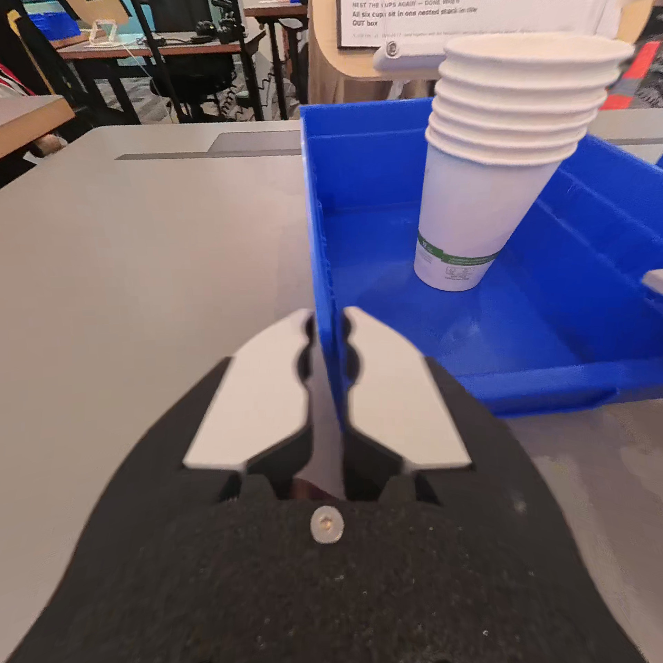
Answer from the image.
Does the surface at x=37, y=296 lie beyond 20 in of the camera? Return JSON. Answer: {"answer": false}
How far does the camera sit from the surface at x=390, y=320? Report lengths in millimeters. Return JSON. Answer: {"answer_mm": 230}
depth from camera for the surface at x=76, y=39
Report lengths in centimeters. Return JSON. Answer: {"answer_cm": 184}
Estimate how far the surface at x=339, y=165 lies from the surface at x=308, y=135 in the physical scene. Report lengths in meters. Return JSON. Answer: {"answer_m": 0.04}
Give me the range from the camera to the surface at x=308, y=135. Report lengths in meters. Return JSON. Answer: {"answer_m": 0.28}
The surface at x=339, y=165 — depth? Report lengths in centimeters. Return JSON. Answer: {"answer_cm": 29}
